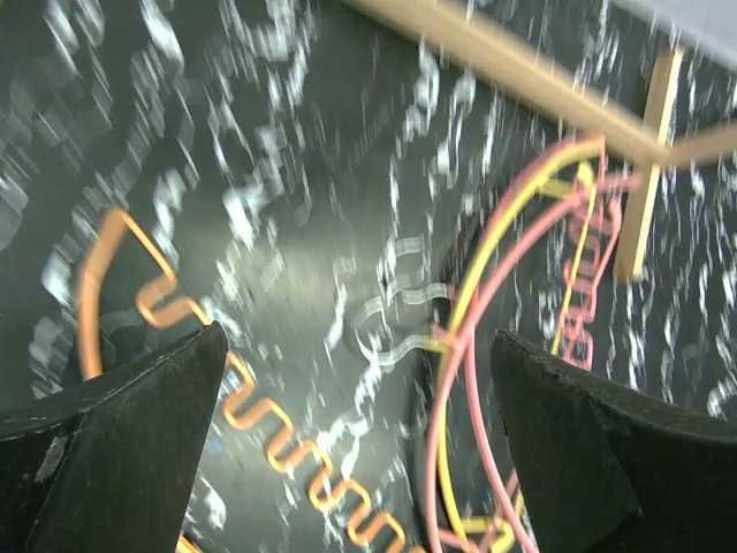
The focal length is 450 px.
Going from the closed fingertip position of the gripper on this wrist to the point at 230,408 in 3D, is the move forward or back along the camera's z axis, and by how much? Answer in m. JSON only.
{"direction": "forward", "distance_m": 0.187}

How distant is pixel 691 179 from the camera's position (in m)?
0.549

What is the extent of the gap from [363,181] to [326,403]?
7.36 inches

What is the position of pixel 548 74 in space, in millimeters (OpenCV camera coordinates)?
(172, -187, 408)

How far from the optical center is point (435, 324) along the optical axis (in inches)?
15.98

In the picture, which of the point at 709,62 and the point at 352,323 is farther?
the point at 709,62

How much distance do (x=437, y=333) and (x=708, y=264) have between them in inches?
15.87

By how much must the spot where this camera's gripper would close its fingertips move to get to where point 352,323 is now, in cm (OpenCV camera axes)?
(-0.4, 1.7, 22.7)

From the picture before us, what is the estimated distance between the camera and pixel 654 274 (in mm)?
518

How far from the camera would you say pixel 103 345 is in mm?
307

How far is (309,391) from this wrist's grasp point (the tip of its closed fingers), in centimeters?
22.6

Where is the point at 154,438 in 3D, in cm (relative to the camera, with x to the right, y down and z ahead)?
(-4.6, 3.6, 10.1)

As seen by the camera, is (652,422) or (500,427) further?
(500,427)

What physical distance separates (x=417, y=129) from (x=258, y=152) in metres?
0.146

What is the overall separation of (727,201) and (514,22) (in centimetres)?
37.4

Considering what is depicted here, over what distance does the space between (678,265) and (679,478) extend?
585mm

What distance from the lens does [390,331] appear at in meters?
0.389

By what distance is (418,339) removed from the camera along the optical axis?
1.308 feet

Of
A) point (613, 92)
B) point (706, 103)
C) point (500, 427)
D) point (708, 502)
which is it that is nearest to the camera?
point (708, 502)

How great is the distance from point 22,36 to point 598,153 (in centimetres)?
51.5

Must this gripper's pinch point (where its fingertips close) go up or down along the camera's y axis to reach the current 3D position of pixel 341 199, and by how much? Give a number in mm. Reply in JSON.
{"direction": "up", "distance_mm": 85}

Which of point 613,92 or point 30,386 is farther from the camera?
point 613,92

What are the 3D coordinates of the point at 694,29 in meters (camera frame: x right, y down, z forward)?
(0.409, -0.305, 0.545)

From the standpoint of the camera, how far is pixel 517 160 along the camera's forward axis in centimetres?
44.7

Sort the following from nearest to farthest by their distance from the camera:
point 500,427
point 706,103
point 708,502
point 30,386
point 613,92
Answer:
point 708,502
point 30,386
point 500,427
point 613,92
point 706,103

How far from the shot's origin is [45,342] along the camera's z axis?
11.61 inches

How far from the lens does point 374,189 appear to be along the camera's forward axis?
0.388 meters
